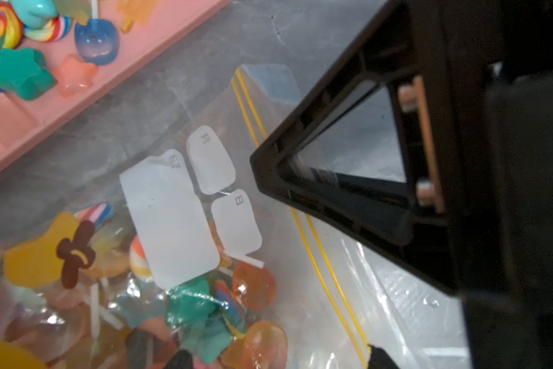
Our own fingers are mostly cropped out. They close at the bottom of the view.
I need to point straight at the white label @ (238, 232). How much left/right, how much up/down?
left by 20 mm, then up by 8 mm

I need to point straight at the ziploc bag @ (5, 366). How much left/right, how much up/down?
left by 94 mm, then down by 8 mm

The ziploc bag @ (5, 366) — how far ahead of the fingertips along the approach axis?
about 5 mm

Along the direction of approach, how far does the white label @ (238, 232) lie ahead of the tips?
about 57 mm

